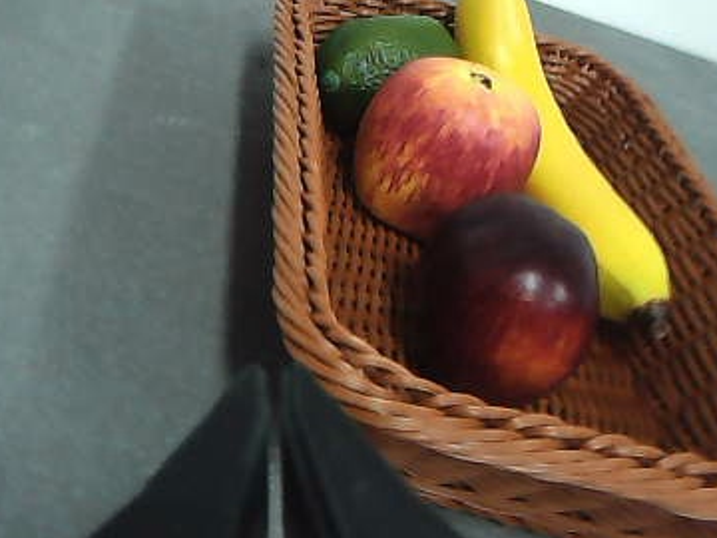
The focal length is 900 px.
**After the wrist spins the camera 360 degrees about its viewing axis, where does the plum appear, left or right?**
Right

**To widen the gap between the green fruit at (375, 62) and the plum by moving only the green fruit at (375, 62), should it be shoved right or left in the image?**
Left

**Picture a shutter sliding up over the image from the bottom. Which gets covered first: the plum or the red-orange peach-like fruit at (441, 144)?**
The plum

